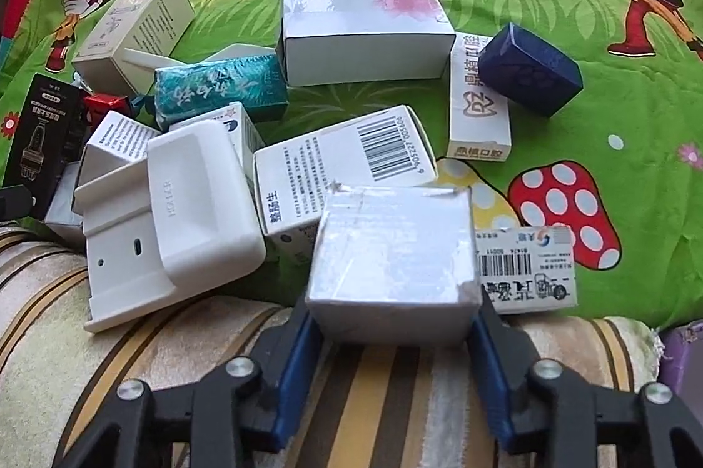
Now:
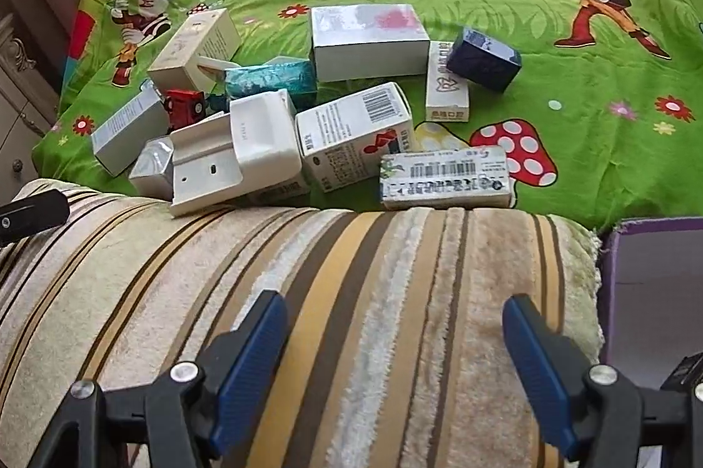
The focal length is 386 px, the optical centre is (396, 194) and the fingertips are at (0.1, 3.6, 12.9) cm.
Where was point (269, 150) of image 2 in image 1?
[211, 242]
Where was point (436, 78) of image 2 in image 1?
[462, 93]
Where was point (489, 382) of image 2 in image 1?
out of view
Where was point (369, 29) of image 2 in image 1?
[366, 11]
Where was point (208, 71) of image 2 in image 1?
[140, 67]
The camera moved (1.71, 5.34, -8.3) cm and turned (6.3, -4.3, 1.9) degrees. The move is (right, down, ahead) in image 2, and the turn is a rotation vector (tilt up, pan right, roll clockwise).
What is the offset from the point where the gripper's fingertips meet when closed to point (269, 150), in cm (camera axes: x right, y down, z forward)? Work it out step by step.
Same point in image 1: (211, 242)
Lens distortion: noticeable, but triangulation still works here
Without the rotation = (211, 242) rotated by (-6.3, 4.3, -1.9) degrees = (244, 289)
Shift in y = 289 - 150 = 139 px
Pixels from centre = 289 - 194 = 95 px
Depth = (focal length · move down - pixels from centre · move ahead) / shift = (386 · 5.34 - 95 · (-8.3)) / 139 = (2061.24 - (-788.5)) / 139 = 2849.74 / 139 = 20.5 cm
Right of the camera ≈ -7.0 cm
Down from the camera ≈ -2.4 cm
Offset = (right, down, depth) - fingertips = (-7.0, -2.4, 20.5) - (0.1, 3.6, 12.9) = (-7.1, -6.0, 7.6) cm
Between the fingers? no
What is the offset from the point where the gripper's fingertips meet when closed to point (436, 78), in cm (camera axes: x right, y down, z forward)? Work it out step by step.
Same point in image 1: (462, 93)
Lens distortion: small
Without the rotation = (462, 93) rotated by (-6.3, 4.3, -1.9) degrees = (488, 134)
Shift in y = 134 - 78 = 56 px
Pixels from centre = 134 - 194 = -60 px
Depth = (focal length · move down - pixels from centre · move ahead) / shift = (386 · 5.34 - (-60) · (-8.3)) / 56 = (2061.24 - 498) / 56 = 1563.24 / 56 = 27.9 cm
Right of the camera ≈ 3.0 cm
Down from the camera ≈ -8.7 cm
Offset = (right, down, depth) - fingertips = (3.0, -8.7, 27.9) - (0.1, 3.6, 12.9) = (2.9, -12.3, 15.0) cm
Between the fingers? no
